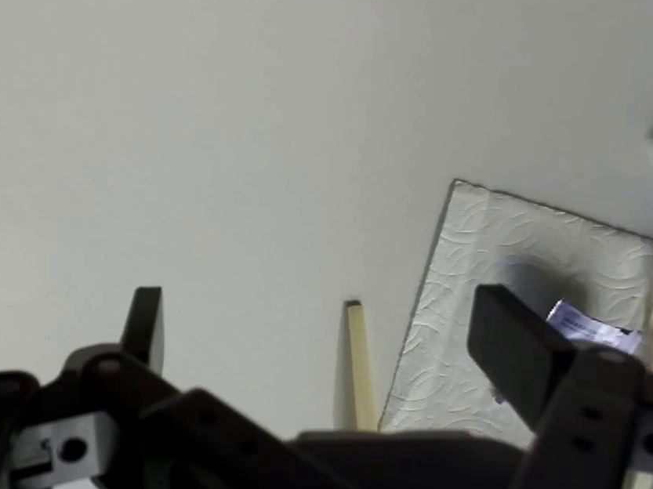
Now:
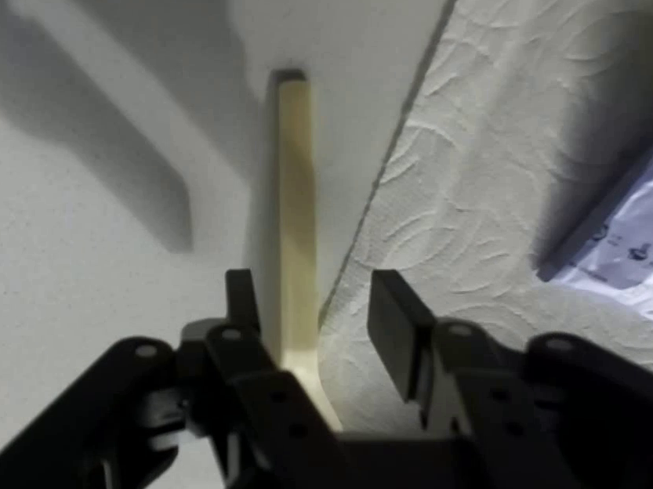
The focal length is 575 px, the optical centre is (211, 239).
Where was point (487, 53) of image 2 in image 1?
[449, 287]
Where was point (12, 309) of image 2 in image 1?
hidden
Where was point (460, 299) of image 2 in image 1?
[454, 416]
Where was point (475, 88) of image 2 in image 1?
[445, 304]
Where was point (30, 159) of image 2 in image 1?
[225, 349]
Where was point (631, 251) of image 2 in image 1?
hidden
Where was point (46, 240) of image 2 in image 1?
[232, 390]
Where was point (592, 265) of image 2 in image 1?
hidden
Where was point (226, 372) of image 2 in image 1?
on the gripper
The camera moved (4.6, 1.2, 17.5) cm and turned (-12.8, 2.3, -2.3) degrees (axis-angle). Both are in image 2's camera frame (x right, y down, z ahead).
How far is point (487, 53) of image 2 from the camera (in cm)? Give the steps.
Same point in image 1: (449, 287)
Lens distortion: small
Corrected for the turn = (449, 287) rotated by (12.8, -2.3, 2.3) degrees = (424, 167)
Parallax in y = 167 - 53 = 114 px
Pixels from centre = 167 - 239 = -72 px
Depth = (focal length * move down - pixels from centre * move ahead) / parallax = (575 * 1.2 - (-72) * 17.5) / 114 = (690 - (-1260)) / 114 = 1950 / 114 = 17.1 cm
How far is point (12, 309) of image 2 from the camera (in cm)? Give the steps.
Same point in image 1: hidden, so can't triangulate
Depth: about 18.0 cm
